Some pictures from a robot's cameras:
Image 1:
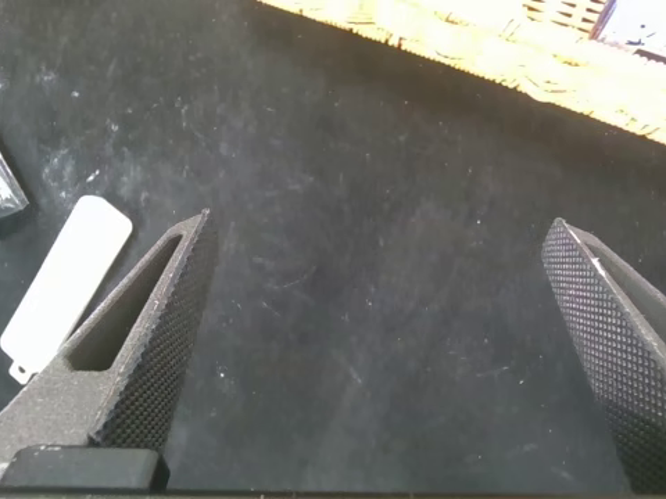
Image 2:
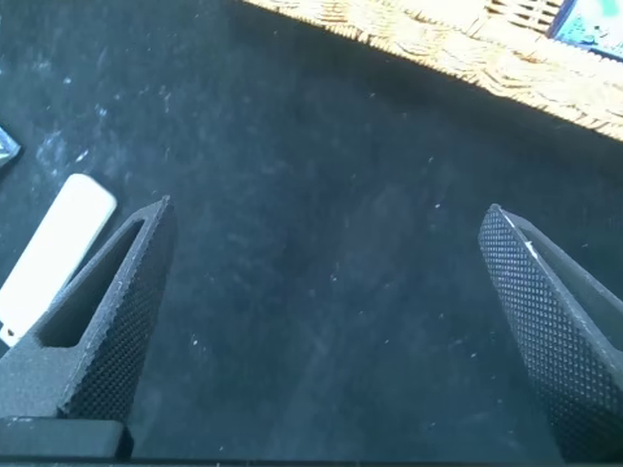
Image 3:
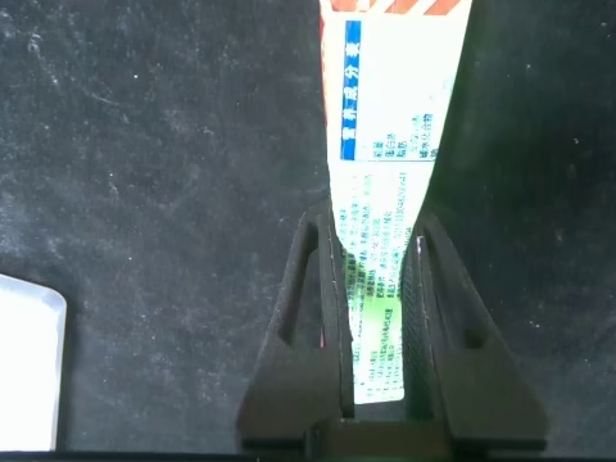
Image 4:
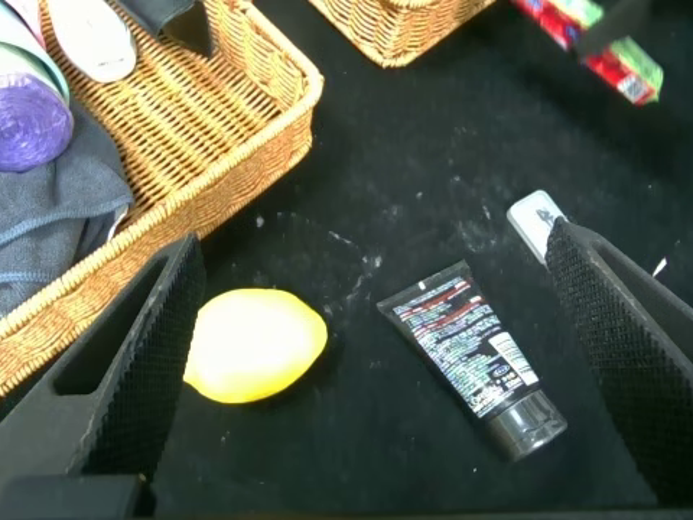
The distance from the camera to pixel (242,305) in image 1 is 11 inches.
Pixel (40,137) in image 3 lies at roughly 5 inches from the camera.
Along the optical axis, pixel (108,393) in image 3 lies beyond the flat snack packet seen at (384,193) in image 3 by 3 inches.
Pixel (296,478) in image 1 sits 11 inches from the camera.
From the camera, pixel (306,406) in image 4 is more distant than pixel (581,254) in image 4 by 8 inches.
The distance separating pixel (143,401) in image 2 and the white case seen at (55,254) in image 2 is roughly 5 inches.
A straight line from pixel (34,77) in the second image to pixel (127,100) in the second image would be 3 inches long.
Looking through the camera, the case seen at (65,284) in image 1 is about 12 inches away.
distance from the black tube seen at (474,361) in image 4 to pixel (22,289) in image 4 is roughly 10 inches
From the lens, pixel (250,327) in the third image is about 6 inches away.
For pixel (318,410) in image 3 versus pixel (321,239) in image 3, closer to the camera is pixel (318,410) in image 3.
